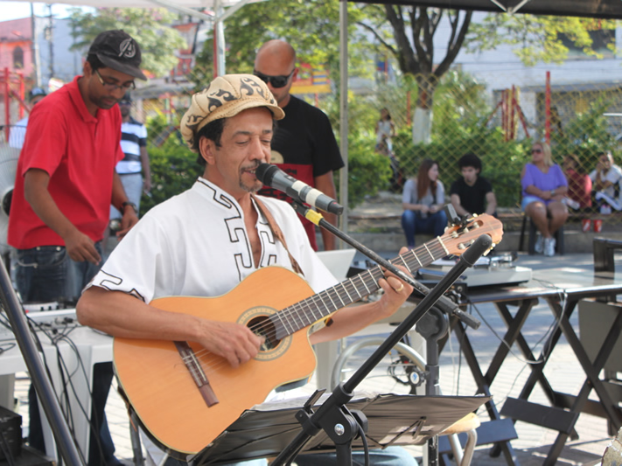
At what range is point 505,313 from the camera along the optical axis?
391cm

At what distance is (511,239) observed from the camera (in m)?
10.5

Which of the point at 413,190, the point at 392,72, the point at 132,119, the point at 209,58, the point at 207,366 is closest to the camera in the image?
the point at 207,366

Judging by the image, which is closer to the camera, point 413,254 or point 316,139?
point 413,254

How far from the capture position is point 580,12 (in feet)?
15.3

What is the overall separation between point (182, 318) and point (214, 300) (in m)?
0.14

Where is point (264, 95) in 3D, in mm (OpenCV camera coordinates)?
(-161, -476, 2478)

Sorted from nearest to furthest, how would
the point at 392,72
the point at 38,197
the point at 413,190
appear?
the point at 38,197, the point at 413,190, the point at 392,72

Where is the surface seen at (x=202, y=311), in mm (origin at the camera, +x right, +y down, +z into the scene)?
(-351, 255, 2320)

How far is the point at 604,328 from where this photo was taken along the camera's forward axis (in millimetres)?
4045

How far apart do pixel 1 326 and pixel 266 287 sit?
116 cm

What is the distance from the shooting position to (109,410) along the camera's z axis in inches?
176

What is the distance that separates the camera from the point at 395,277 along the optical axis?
235 cm

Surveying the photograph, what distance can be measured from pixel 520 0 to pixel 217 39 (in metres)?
2.13

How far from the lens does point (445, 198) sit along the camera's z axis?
433 inches

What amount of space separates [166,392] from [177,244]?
491mm

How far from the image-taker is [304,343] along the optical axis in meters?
2.38

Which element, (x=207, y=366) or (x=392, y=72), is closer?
(x=207, y=366)

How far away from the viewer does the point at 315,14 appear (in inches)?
517

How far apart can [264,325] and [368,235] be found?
8203 mm

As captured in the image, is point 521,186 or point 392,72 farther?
point 392,72

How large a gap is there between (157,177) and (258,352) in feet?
25.6

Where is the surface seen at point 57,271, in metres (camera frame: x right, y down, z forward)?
(-1.26, 0.19, 3.56)
